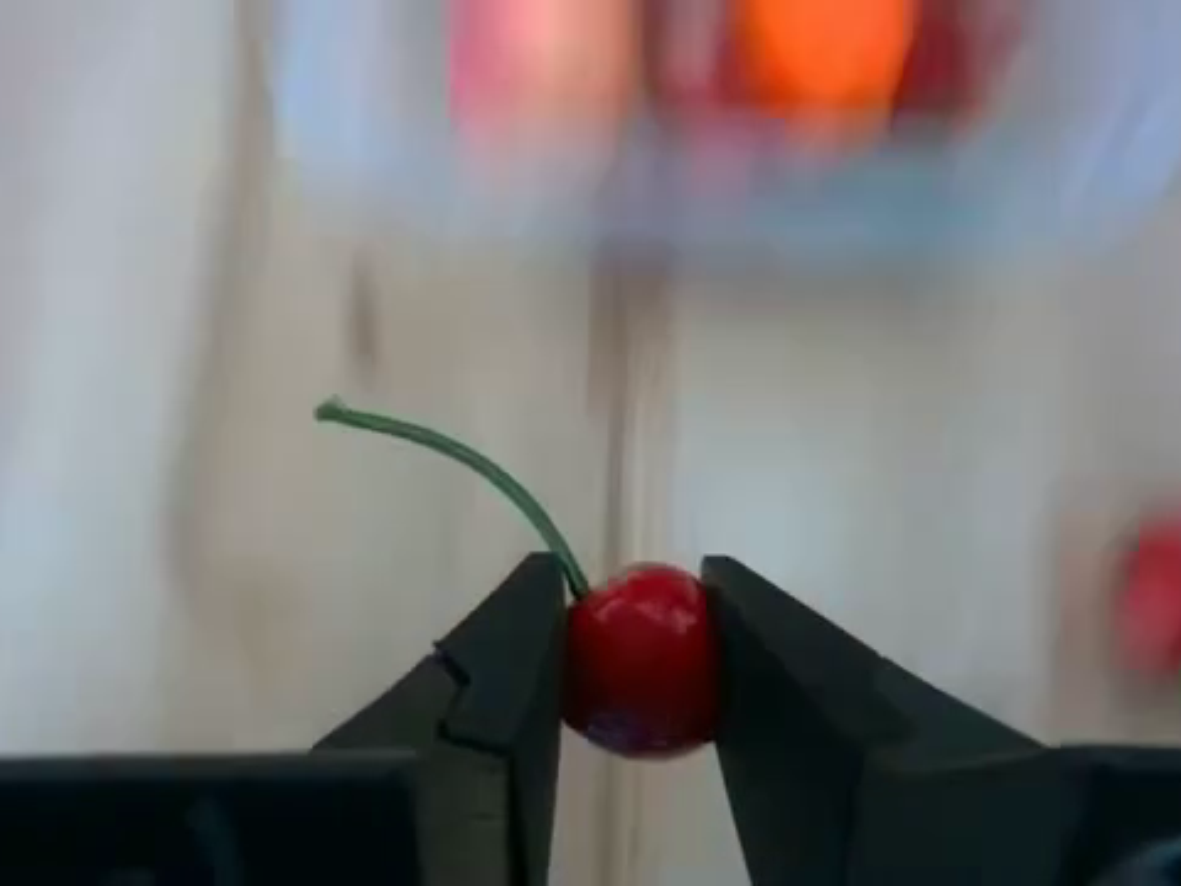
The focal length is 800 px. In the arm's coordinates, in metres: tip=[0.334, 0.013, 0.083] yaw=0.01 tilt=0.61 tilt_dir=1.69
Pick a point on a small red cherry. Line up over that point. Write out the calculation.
Small red cherry: pixel (643, 653)
Where the gripper would land: (629, 588)
Error right in the image: about 0.001 m
Error up in the image: about -0.009 m
Image right, in the arm's axes = (cos(yaw), sin(yaw)) = (cos(0.01), sin(0.01)) = (1.000, 0.010)
Image up, in the arm's axes = (-sin(yaw), cos(yaw)) = (-0.010, 1.000)
Move = error right * image right + error up * image up = 0.001 * (1.000, 0.010) + (-0.009) * (-0.010, 1.000) = (0.001, -0.009) m
Target = tip + move = (0.334, 0.013) + (0.001, -0.009) = (0.335, 0.004) m
Length of the move = sqrt(0.001^2 + (-0.009)^2) = 0.009 m
Lined up already (within 0.02 m)? 0.009 < 0.02, so yes
